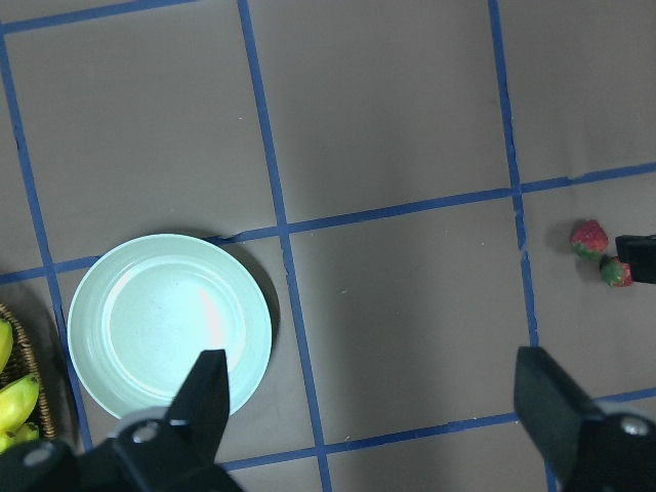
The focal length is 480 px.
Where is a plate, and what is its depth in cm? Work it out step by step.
Position in the image: (167, 297)
Edges: (68, 328), (270, 321)
Apparent span = sqrt((270 - 68)**2 + (328 - 321)**2) = 202 px
Physical span ~ 18.7 cm
Distance = focal length * physical span / apparent span = 480 * 18.7 / 202 = 44.4 cm
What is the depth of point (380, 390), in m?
0.49
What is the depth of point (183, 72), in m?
0.45
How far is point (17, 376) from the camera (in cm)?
44.7
